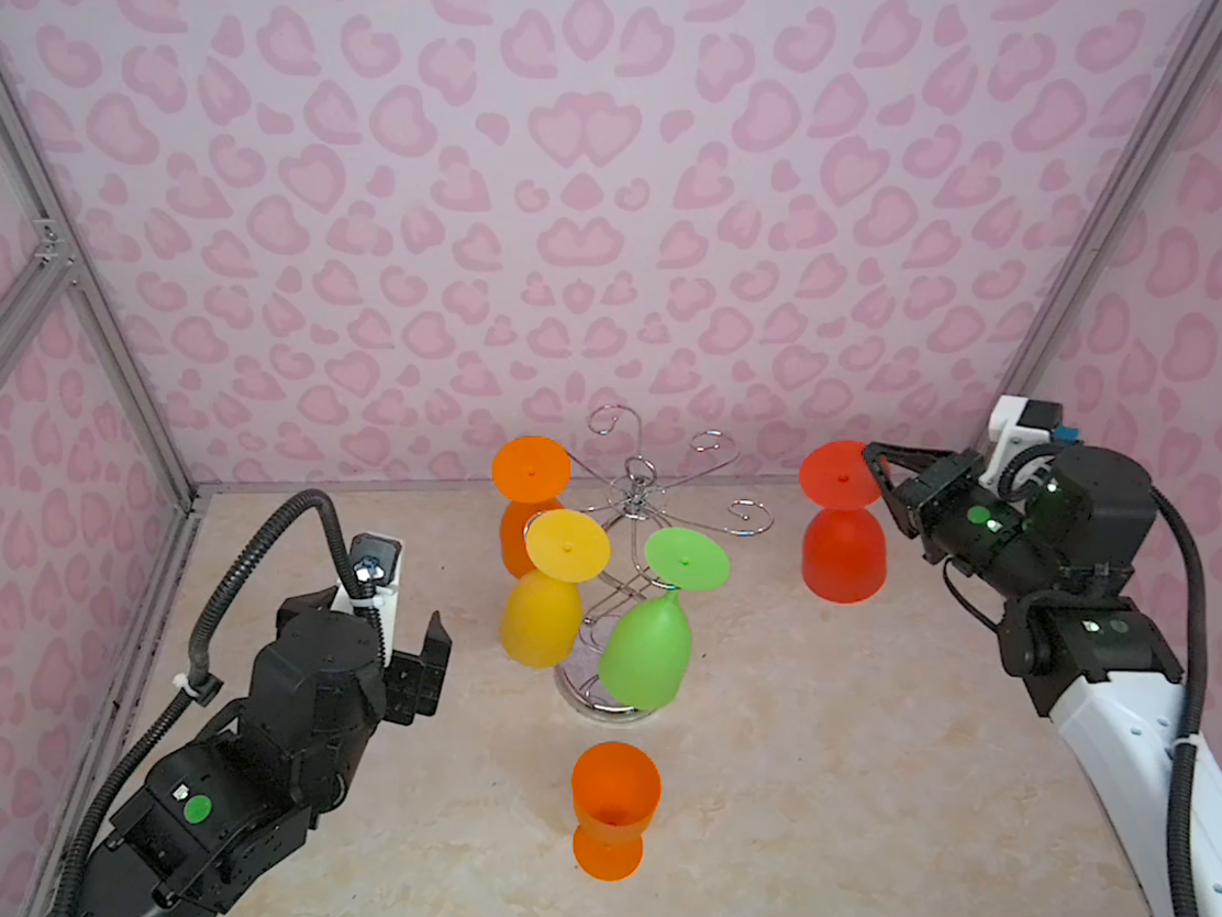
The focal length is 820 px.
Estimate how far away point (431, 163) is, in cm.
91.0
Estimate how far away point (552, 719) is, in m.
0.983
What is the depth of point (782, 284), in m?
1.023
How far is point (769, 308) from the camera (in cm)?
105.0
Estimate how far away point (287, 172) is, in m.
0.912
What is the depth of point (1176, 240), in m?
0.867
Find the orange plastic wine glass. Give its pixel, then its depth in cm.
(613, 780), 77.6 cm
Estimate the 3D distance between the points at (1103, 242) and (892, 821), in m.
0.701
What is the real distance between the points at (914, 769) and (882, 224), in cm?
63.4
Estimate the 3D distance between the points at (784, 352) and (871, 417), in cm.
18.5
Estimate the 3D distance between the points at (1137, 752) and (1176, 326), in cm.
62.7
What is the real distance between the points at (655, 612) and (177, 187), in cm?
70.9
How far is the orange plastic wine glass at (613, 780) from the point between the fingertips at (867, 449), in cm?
38.1
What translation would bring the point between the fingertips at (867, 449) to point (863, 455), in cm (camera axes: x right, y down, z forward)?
-0.4, 0.6, 0.0
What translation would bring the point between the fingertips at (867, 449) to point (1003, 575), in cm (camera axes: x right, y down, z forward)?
5.3, 10.9, -11.9
